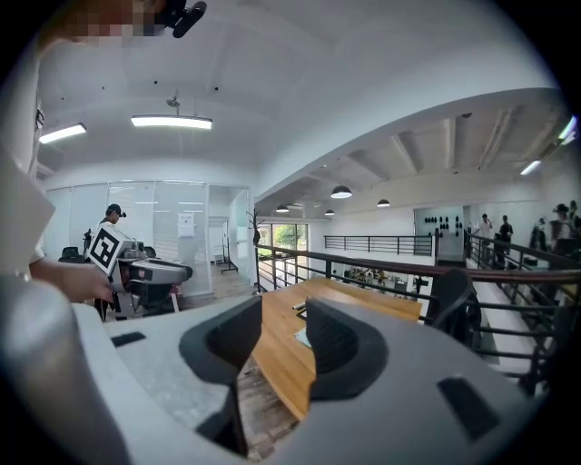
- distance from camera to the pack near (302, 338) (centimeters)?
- 52.7 centimeters.
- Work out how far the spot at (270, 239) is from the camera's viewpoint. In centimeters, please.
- 589.3 centimeters.
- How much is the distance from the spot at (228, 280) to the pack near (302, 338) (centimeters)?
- 336.1 centimeters.
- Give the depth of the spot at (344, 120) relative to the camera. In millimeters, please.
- 1124 millimeters.
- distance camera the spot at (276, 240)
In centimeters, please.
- 597.2 centimeters.
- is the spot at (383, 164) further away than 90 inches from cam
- Yes.
